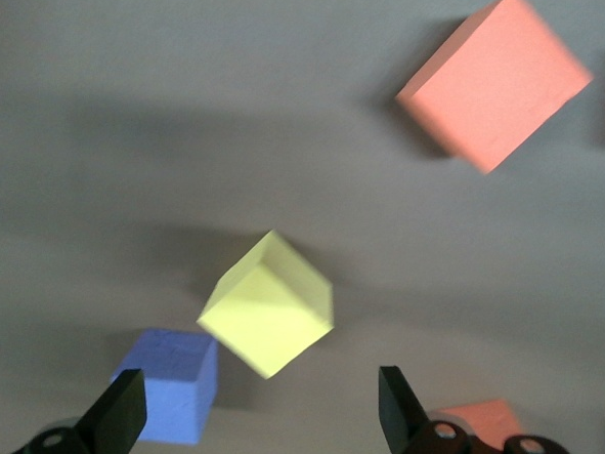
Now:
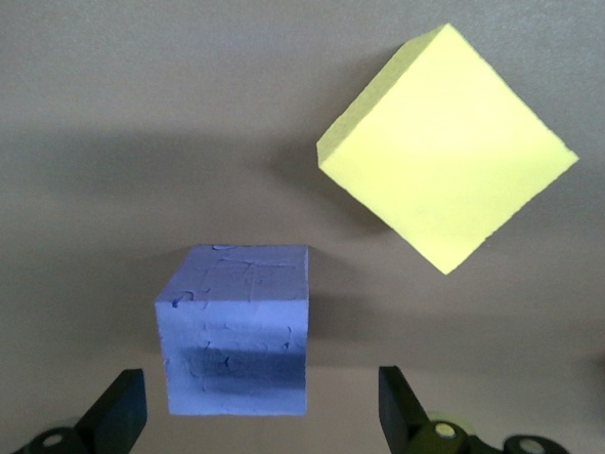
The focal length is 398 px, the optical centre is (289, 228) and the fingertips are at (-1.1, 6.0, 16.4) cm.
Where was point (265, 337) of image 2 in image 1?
[171, 405]
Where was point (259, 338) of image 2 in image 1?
[168, 405]
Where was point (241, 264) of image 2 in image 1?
[168, 349]
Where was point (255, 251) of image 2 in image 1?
[180, 338]
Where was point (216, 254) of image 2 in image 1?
[155, 340]
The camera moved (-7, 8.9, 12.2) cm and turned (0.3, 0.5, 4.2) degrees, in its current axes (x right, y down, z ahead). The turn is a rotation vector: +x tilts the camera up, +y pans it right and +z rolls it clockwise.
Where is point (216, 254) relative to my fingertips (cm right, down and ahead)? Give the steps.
In image 1: (155, 340)
Lens distortion: small
Corrected for the turn = (155, 340) rotated by (-0.3, -0.5, -4.2) degrees = (160, 352)
Parallax in y = 352 - 254 = 98 px
Pixels from centre = 352 - 228 = 124 px
Depth = (focal length * move down - pixels from centre * move ahead) / parallax = (398 * 8.9 - 124 * 12.2) / 98 = (3542.2 - 1512.8) / 98 = 2029.4 / 98 = 20.7 cm
Right of the camera = (x - centre x) * depth / focal length = (216 - 289) * 20.7 / 398 = -3.8 cm
Down from the camera = (y - centre y) * depth / focal length = (254 - 228) * 20.7 / 398 = 1.4 cm
Offset = (right, down, depth) - fingertips = (-3.8, 1.4, 20.7) - (-1.1, 6.0, 16.4) = (-2.7, -4.6, 4.3) cm
Between the fingers? no
